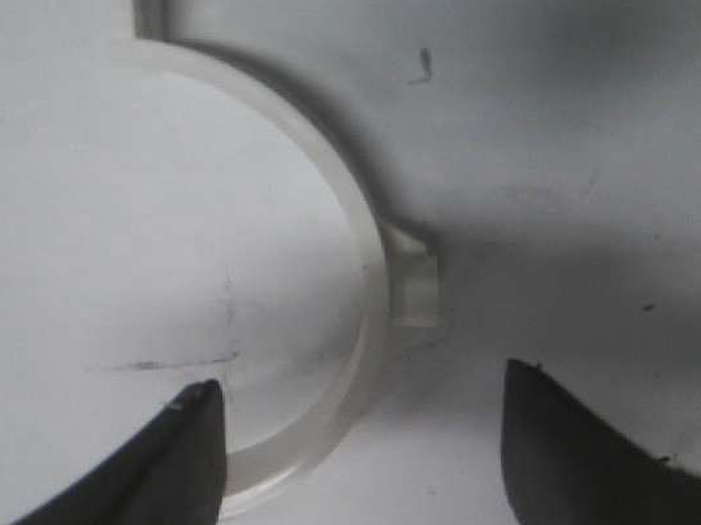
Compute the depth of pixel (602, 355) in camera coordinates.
approx. 17.4 centimetres
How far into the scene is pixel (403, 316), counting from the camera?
approx. 15.7 centimetres
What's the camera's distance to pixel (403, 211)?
approx. 16.6 centimetres
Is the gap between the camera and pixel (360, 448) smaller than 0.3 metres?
yes
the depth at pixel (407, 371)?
approx. 17.7 centimetres
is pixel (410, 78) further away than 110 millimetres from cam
yes
